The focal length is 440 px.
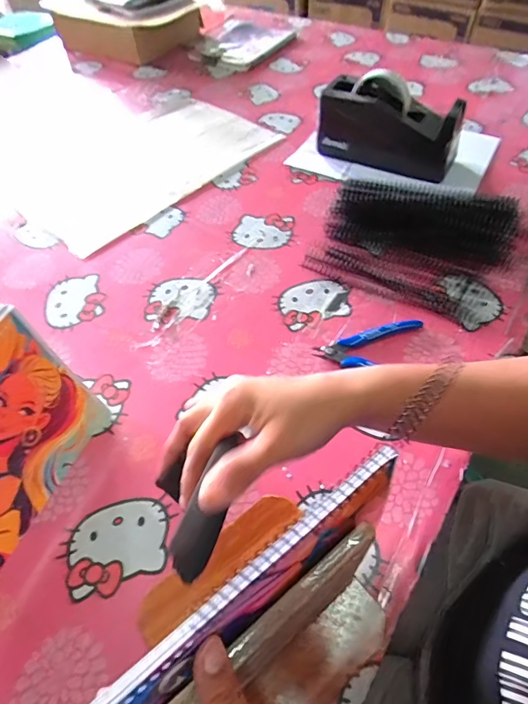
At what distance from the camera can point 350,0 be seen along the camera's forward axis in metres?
1.67

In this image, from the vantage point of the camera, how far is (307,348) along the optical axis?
1.566ft

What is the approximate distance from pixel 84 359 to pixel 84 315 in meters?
0.07

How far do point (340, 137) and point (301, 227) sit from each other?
0.18 m

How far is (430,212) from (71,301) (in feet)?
1.48

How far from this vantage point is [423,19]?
4.830 ft

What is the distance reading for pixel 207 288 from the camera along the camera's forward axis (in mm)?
540

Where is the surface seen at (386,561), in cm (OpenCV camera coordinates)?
(9.8, 16.8, 35.3)

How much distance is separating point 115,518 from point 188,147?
781mm

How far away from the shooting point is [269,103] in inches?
33.03

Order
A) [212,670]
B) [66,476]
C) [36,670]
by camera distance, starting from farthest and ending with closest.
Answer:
[66,476] → [36,670] → [212,670]

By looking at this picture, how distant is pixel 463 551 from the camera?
43.6cm

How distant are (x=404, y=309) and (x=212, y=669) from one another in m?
0.40

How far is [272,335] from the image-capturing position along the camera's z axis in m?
0.49

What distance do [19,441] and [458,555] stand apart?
0.42 metres

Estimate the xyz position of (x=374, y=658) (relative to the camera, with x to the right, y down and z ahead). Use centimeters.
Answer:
(7.9, 22.0, 31.6)

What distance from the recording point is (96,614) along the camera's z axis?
0.34 m

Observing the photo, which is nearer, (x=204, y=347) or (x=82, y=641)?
(x=82, y=641)

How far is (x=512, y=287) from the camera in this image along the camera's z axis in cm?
52.0

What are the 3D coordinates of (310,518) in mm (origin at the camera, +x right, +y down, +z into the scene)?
(24, 85, 225)

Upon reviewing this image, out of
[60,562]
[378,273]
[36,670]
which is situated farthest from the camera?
[378,273]

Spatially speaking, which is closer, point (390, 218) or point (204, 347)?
point (204, 347)
